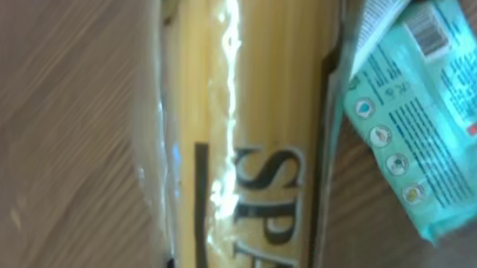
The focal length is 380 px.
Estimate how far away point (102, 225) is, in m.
0.33
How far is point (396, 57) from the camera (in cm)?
21.8
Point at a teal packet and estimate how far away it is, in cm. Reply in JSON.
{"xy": [463, 156], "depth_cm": 20.7}
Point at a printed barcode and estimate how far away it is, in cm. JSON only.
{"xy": [424, 25], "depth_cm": 21.3}
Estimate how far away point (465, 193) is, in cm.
20.6
